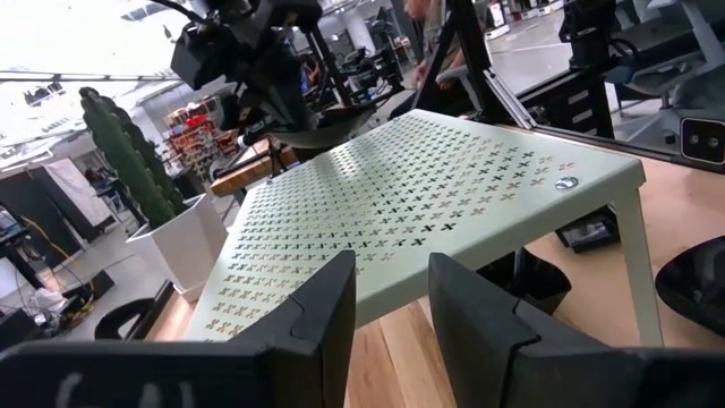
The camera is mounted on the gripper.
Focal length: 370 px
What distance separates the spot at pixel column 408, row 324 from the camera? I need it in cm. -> 36.4
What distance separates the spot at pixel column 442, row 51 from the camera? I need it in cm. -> 77.0
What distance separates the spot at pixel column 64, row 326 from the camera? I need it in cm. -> 325.3
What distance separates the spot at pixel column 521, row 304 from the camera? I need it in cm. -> 7.3
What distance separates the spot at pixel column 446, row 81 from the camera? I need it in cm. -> 84.1
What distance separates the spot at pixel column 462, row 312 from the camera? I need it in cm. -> 7.9
